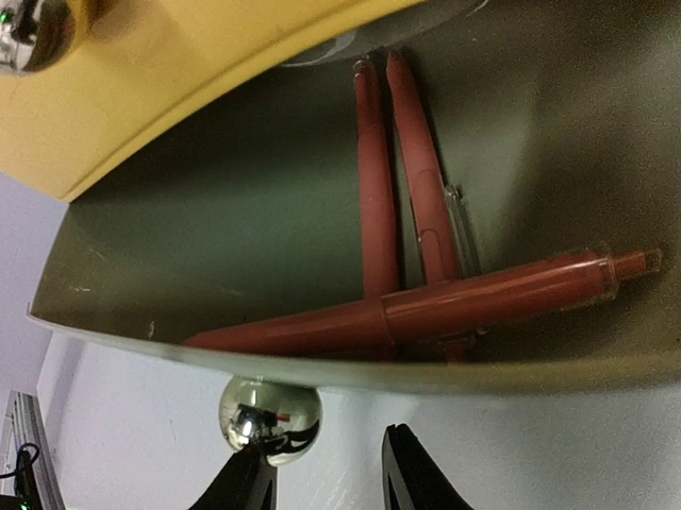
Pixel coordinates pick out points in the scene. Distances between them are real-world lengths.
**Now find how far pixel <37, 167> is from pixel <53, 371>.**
Just about 381 millimetres.

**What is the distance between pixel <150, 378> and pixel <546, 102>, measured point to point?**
Best guess: 259 millimetres.

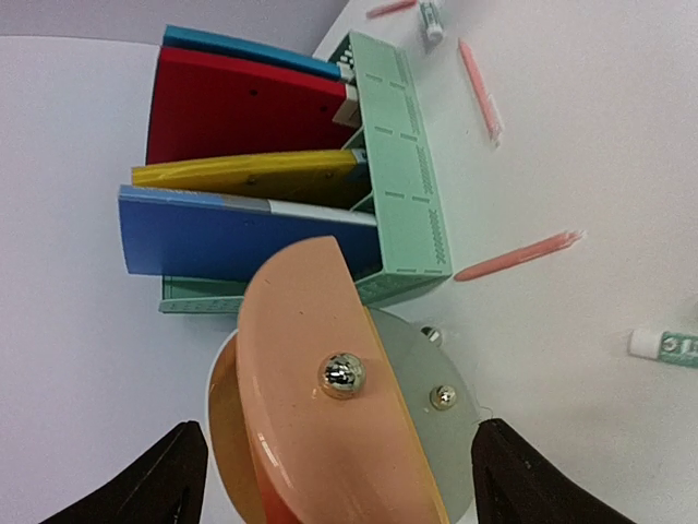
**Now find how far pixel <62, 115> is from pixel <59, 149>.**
Just about 81 millimetres.

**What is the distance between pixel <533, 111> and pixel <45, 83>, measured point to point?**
Best guess: 847 millimetres.

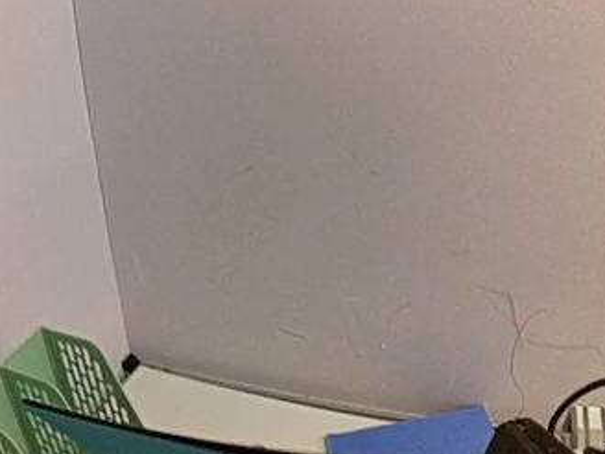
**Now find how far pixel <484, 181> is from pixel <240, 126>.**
Just about 329 millimetres.

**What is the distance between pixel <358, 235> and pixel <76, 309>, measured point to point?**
Best guess: 442 millimetres.

